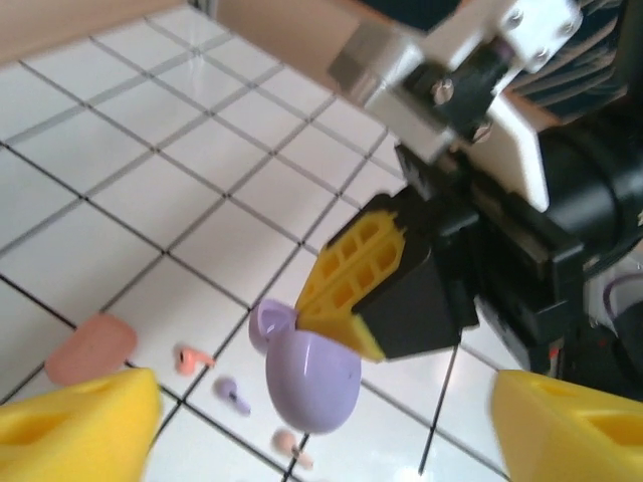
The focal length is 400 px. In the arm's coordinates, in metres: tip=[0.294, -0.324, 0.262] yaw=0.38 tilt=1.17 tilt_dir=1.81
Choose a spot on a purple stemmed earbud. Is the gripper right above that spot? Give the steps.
Purple stemmed earbud: at (224, 386)
Where the gripper would land: below the picture
Offset right in the picture ~ -0.006 m
Offset up in the picture ~ 0.082 m
Picture right, in the arm's axes = (cos(yaw), sin(yaw)) = (cos(0.38), sin(0.38)) = (0.929, 0.371)
Picture up, in the arm's axes = (-sin(yaw), cos(yaw)) = (-0.371, 0.929)
Move = offset right * picture right + offset up * picture up = -0.006 * (0.929, 0.371) + 0.082 * (-0.371, 0.929) = (-0.036, 0.074) m
Target = tip + move = (0.294, -0.324) + (-0.036, 0.074) = (0.258, -0.250) m
Distance to move = sqrt((-0.036)**2 + 0.074**2) = 0.082 m
Lined up (within 0.02 m)? 0.082 >= 0.02, so no
